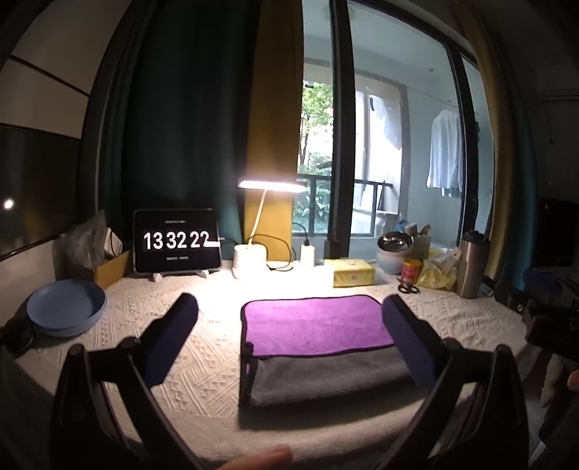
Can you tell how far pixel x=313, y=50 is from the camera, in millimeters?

1831mm

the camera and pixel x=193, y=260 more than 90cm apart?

no

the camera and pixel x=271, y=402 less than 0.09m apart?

no

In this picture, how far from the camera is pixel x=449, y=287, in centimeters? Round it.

47cm

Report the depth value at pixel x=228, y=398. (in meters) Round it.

0.20m

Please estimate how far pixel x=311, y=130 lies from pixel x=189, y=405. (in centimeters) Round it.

261cm

